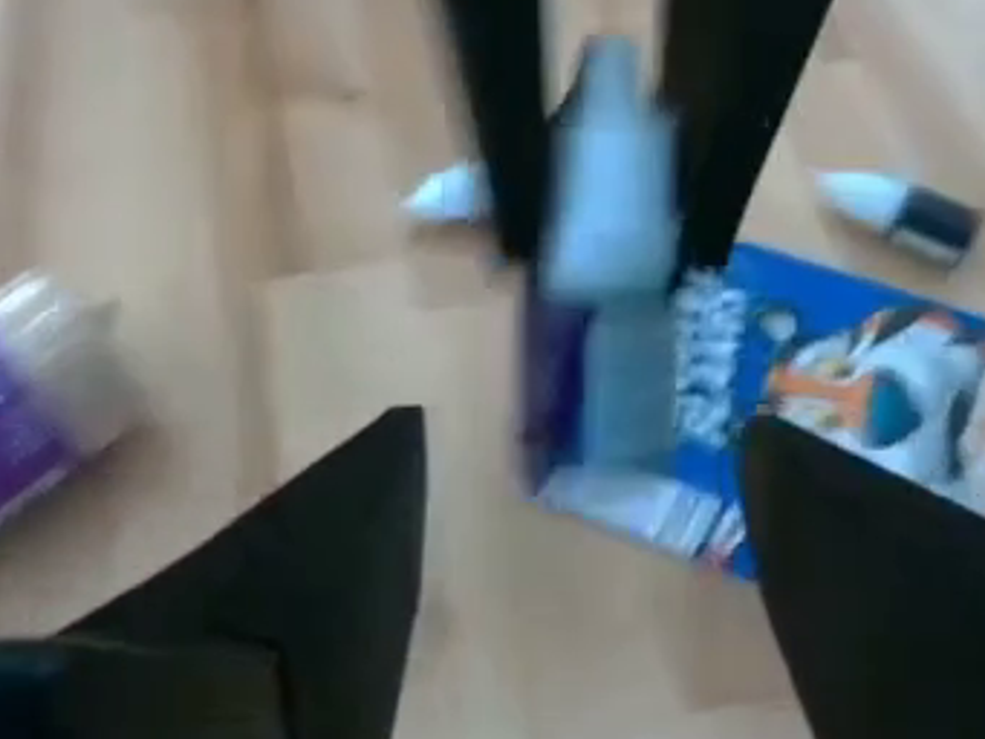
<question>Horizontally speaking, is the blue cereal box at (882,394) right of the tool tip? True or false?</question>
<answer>true</answer>
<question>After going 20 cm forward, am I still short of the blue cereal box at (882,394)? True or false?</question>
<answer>false</answer>
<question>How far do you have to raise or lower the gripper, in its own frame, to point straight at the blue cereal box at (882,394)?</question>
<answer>down by 4.4 cm</answer>
